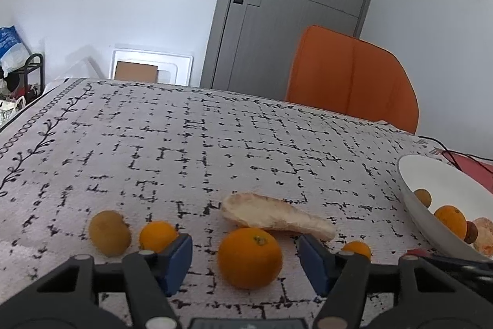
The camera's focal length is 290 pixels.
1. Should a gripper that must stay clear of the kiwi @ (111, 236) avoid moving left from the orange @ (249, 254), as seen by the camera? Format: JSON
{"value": "yes"}
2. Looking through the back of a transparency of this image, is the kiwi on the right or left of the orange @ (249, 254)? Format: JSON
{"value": "right"}
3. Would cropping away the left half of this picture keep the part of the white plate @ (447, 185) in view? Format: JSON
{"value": "yes"}
